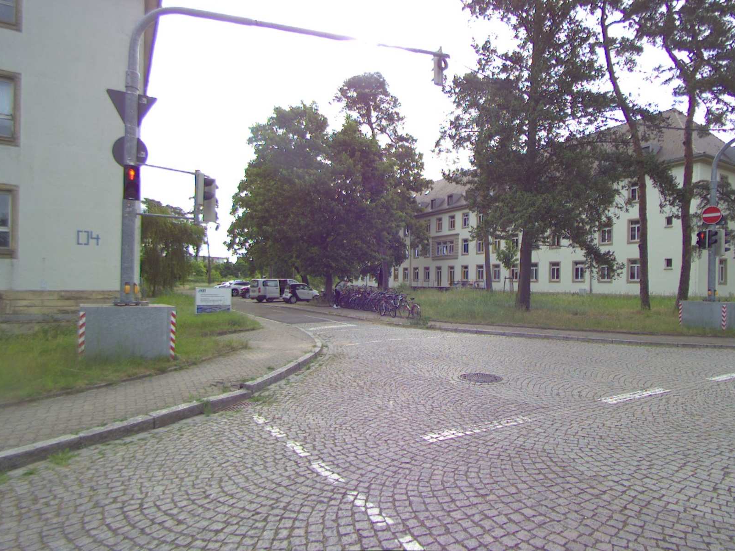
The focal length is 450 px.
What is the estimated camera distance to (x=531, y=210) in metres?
15.4

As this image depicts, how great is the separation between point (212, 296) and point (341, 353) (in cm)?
959

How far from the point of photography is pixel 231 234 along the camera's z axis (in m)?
56.6

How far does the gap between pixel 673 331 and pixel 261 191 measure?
22.2 metres

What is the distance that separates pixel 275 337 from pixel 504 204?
31.1ft

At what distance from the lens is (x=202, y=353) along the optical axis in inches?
343

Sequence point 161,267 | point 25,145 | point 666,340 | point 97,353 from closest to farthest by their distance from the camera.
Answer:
point 97,353, point 666,340, point 25,145, point 161,267

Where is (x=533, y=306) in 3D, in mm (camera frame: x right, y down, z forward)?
(7959, 1445, 21339)

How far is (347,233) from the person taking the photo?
32.5 m

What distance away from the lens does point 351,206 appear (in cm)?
2760

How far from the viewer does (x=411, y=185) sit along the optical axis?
221 ft

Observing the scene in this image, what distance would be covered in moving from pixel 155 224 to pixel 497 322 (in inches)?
1081

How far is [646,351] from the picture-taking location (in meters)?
10.0

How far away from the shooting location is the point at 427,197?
69.6 meters

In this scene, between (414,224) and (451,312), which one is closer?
(451,312)

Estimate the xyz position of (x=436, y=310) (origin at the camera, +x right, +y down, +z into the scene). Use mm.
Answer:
(3068, 1481, 19834)

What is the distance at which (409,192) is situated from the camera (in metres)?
67.3

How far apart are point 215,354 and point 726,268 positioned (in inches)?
1804

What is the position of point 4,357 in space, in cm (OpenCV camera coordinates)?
(-506, 110, 658)

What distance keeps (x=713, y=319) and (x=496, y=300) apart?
28.2 feet

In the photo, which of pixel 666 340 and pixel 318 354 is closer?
pixel 318 354

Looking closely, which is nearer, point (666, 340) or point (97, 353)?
point (97, 353)

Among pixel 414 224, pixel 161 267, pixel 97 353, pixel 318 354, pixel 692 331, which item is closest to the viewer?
pixel 97 353
